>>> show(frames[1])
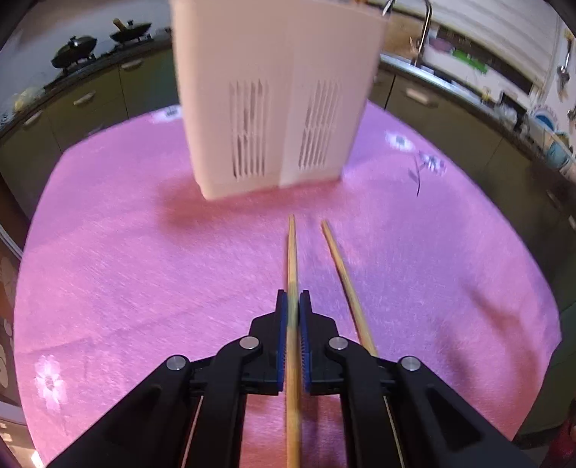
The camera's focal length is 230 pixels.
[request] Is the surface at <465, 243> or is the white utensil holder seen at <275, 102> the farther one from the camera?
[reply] The surface at <465, 243>.
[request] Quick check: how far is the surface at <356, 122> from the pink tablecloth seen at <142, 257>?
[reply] Around 193 mm.
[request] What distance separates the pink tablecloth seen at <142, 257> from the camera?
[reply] Around 146 mm.
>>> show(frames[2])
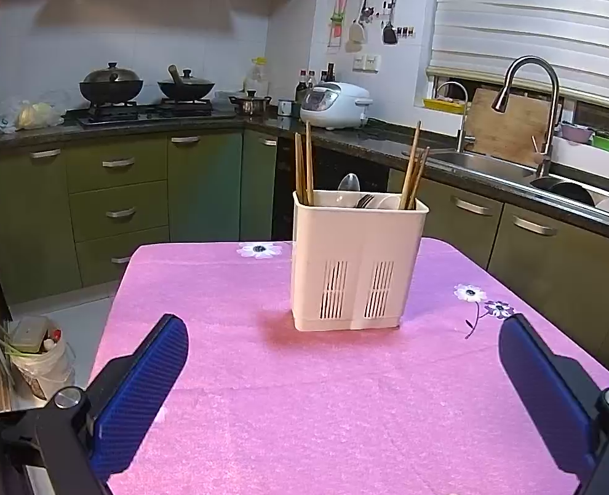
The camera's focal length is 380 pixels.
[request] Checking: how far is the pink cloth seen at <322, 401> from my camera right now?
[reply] Around 344 mm.
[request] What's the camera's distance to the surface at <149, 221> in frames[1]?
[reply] Around 166 mm.
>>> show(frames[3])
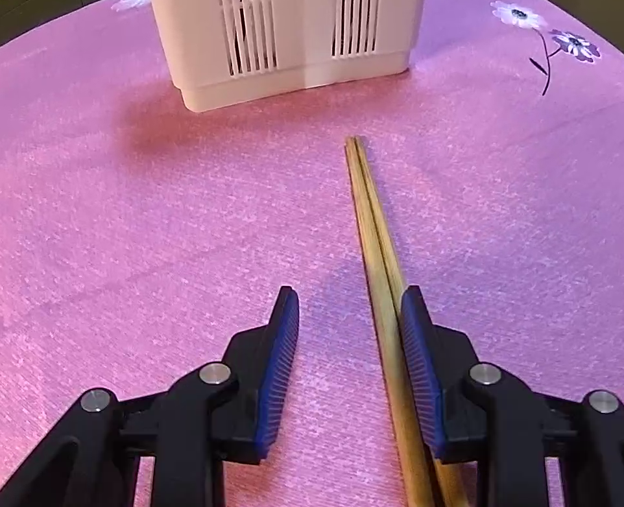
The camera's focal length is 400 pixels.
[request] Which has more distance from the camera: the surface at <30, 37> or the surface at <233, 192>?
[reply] The surface at <30, 37>.
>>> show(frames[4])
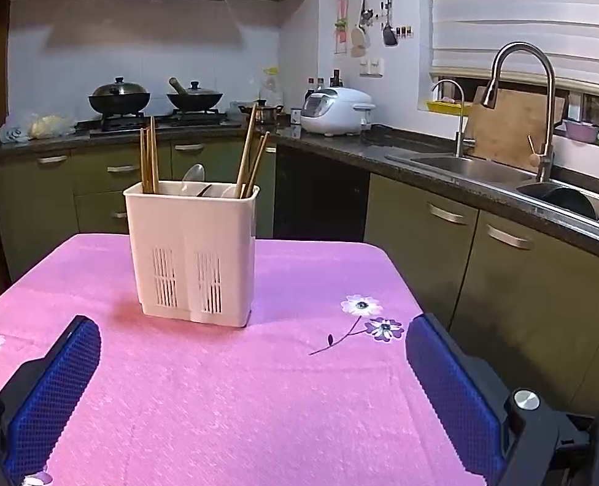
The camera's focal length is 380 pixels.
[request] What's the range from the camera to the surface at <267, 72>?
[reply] Around 2261 mm.
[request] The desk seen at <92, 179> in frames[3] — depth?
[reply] Around 177 mm.
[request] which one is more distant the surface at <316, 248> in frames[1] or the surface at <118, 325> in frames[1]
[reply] The surface at <316, 248> in frames[1].
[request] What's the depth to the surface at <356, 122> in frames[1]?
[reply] Around 167 mm.
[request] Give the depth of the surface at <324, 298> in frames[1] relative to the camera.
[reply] Around 143 mm.
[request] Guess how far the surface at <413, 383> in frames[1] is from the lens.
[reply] Around 52 mm.
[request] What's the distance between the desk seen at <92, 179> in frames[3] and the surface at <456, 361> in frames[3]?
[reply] Around 181 mm.
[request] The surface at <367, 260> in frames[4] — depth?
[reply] Around 627 mm.
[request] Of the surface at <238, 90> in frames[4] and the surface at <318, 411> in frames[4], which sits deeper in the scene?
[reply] The surface at <238, 90> in frames[4].
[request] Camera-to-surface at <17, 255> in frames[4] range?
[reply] Around 1409 mm.
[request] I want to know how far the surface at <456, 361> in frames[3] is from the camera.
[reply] Around 83 mm.
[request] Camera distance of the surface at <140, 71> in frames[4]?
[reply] Around 1876 mm.
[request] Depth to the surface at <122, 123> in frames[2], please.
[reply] Around 1421 mm.
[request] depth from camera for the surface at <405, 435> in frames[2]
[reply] Around 306 mm.
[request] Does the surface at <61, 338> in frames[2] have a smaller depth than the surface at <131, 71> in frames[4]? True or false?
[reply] True.
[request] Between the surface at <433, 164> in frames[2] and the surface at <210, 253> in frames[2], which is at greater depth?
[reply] The surface at <433, 164> in frames[2].
